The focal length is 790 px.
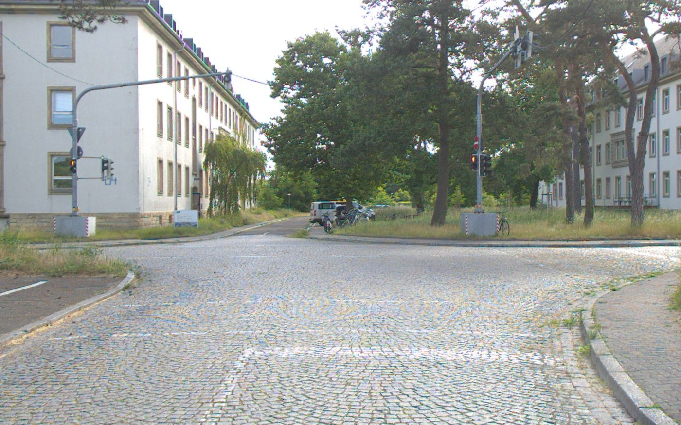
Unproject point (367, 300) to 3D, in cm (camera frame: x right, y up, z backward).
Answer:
(43, -134, -1258)

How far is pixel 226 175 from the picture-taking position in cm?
6592

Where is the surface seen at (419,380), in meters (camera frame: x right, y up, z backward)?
(0.69, -1.40, -6.86)

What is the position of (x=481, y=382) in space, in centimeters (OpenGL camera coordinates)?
(126, -144, -696)

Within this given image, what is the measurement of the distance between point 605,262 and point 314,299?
1106 centimetres

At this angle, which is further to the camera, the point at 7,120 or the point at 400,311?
the point at 7,120

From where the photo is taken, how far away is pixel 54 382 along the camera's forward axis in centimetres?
707

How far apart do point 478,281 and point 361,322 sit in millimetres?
5809

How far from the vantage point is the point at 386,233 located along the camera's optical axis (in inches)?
1418

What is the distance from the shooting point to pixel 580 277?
16.9m

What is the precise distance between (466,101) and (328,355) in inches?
1175

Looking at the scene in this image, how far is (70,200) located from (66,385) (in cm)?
3954

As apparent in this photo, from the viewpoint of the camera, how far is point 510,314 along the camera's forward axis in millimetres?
11188

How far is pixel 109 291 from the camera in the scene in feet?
46.8

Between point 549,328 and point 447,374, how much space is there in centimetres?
333

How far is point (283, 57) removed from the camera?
179 feet

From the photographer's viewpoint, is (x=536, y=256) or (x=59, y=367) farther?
(x=536, y=256)

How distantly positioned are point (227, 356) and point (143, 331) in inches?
92.3

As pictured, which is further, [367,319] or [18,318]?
[18,318]

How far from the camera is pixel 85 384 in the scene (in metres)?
7.01

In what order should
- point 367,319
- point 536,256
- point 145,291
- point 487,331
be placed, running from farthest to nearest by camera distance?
point 536,256 > point 145,291 > point 367,319 > point 487,331

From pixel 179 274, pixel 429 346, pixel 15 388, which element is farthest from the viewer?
pixel 179 274

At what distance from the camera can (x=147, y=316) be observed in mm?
11301
